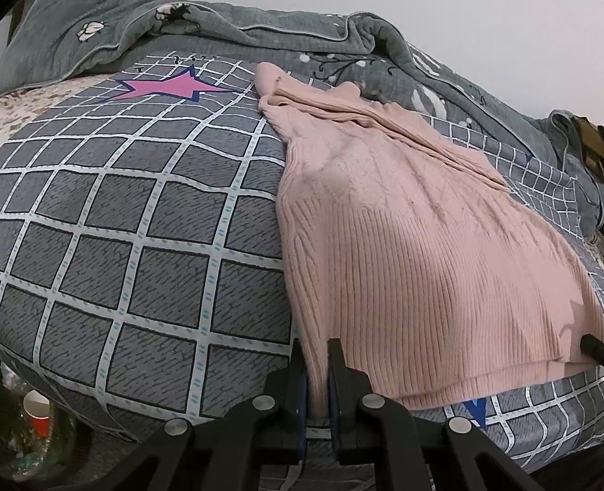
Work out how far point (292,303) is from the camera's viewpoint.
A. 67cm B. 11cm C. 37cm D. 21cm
B
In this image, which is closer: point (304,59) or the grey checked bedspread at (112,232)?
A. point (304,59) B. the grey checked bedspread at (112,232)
B
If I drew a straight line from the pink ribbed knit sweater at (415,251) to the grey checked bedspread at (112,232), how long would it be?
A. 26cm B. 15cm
B
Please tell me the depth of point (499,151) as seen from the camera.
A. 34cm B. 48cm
B
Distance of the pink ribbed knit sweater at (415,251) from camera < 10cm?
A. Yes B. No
B
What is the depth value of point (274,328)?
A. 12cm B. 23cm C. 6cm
A
